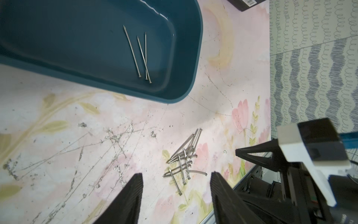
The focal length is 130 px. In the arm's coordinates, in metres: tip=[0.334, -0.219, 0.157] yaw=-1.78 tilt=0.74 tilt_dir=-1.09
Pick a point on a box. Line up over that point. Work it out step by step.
Box: pixel (187, 58)
Spot straight below the gripper: (127, 139)
Offset right in the picture ≈ 0.088 m
Offset up in the picture ≈ 0.129 m
Picture right, in the arm's axes = (cos(yaw), sin(yaw)) = (cos(-1.78), sin(-1.78)) = (-0.208, -0.978)
Picture up, in the arm's axes = (-sin(yaw), cos(yaw)) = (0.978, -0.208)
Move = offset right * picture right + offset up * picture up = 0.088 * (-0.208, -0.978) + 0.129 * (0.978, -0.208) = (0.108, -0.113) m
Target = tip + move = (0.334, -0.219) + (0.108, -0.113) = (0.442, -0.332) m
Distance to move = sqrt(0.108^2 + (-0.113)^2) = 0.156 m
Lined up already (within 0.02 m)? 0.156 >= 0.02, so no
